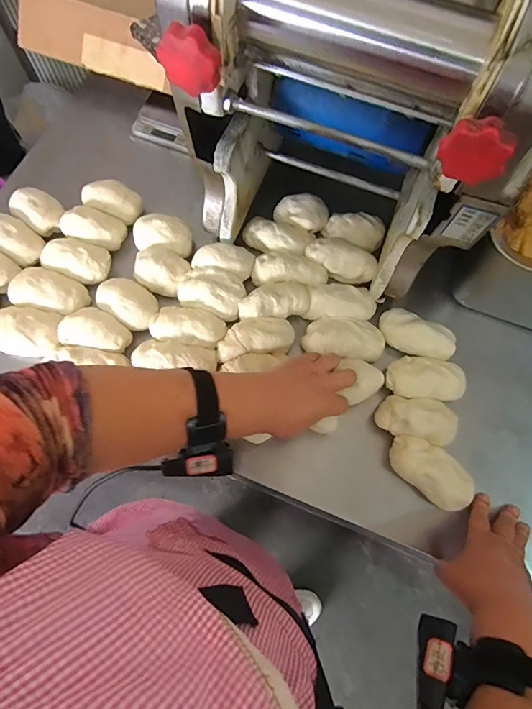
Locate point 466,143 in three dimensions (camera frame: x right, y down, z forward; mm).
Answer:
(130, -137, 267)

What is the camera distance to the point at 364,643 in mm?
1138

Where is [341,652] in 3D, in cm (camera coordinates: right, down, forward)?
(20.7, 81.9, 113.1)

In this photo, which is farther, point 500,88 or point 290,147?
point 290,147

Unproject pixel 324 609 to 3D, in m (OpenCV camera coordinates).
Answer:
(0.164, 0.714, 1.152)

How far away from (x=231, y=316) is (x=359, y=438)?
234 mm

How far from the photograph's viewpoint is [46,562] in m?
0.223

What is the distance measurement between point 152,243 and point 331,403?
326 mm

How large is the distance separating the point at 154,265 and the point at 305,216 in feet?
0.717

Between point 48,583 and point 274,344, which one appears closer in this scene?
point 48,583

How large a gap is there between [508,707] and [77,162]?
2.630 ft

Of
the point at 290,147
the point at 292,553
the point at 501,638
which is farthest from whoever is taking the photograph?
the point at 292,553

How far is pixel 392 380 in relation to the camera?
1.683 feet

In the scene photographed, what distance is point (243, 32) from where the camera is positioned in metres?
0.331

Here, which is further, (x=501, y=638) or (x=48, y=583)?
(x=501, y=638)

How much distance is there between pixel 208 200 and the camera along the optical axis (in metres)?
0.527

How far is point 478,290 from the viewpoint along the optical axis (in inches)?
21.53

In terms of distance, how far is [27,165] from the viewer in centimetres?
63.3

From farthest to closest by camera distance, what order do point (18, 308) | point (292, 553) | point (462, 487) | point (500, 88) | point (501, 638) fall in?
1. point (292, 553)
2. point (18, 308)
3. point (462, 487)
4. point (501, 638)
5. point (500, 88)

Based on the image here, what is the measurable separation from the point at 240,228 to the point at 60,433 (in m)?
0.397

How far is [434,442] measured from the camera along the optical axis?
19.47 inches

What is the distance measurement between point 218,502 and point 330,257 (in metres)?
0.955

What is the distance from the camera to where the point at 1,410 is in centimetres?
27.1
